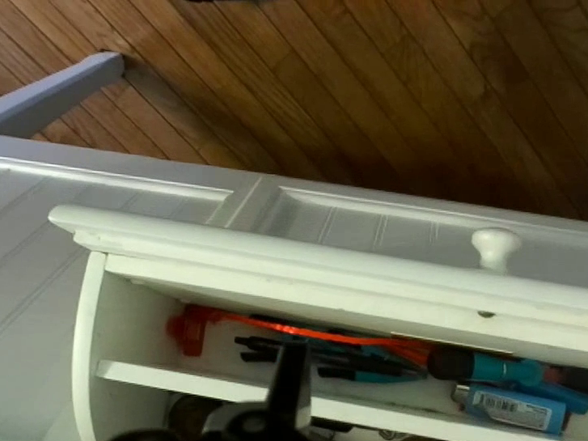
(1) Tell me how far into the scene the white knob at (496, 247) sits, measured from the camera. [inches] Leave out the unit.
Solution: 13
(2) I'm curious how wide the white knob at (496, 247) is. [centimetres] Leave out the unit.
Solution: 2
